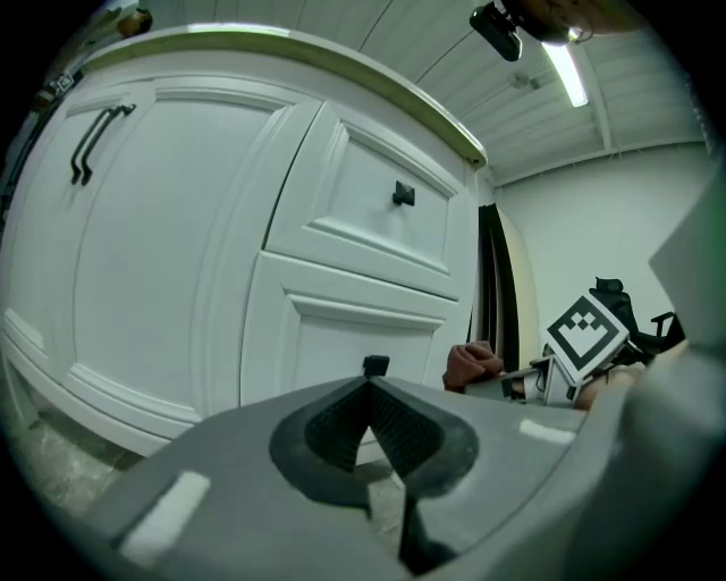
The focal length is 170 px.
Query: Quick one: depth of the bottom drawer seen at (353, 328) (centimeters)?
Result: Roughly 19.0 cm
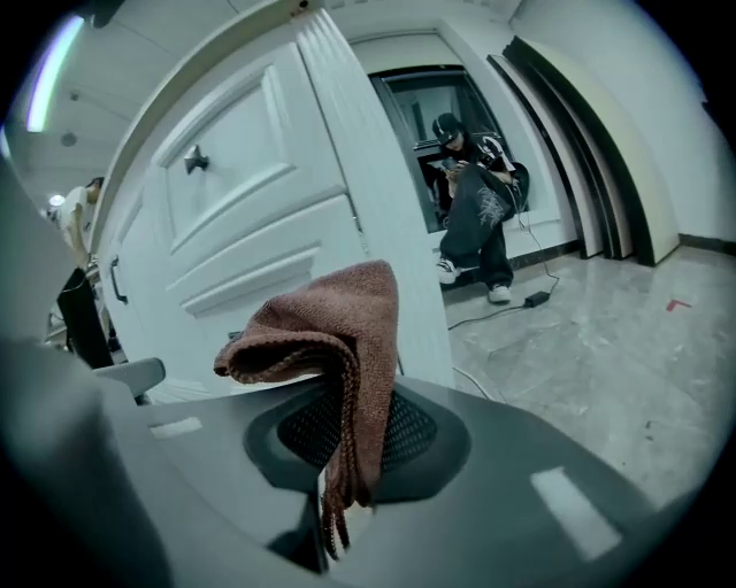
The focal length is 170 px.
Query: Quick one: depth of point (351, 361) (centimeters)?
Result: Roughly 7.8 cm
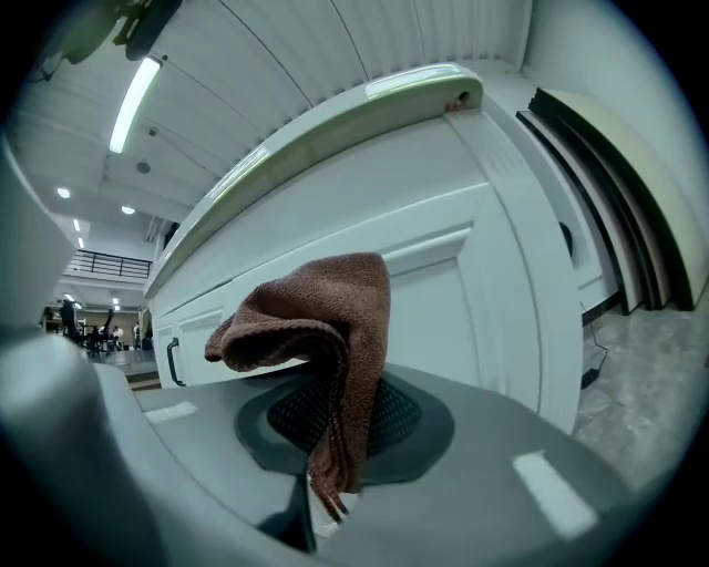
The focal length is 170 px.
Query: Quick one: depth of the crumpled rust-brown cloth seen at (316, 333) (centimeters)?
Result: Roughly 7.8 cm
